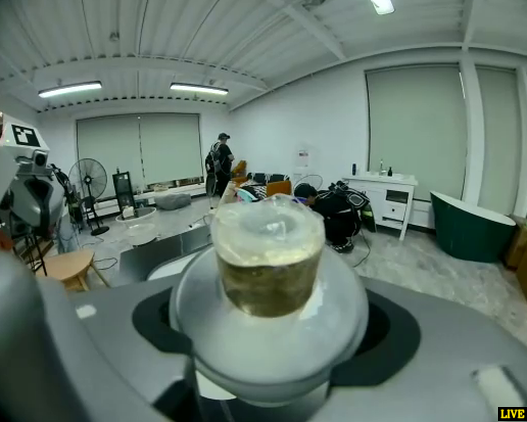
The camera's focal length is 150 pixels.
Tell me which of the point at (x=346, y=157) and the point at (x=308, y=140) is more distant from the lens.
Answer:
Probably the point at (x=308, y=140).
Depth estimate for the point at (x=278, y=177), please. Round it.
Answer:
3.7 m, roughly.
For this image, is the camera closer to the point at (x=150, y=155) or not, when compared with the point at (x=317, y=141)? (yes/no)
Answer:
No
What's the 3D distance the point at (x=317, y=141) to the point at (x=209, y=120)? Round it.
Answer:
Best guess: 3.6 m.
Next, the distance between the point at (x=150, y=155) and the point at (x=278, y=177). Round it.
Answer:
Best guess: 3.7 m.
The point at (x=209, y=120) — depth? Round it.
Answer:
About 4.3 m from the camera.
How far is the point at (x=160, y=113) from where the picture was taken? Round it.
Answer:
Somewhere near 3.5 m.
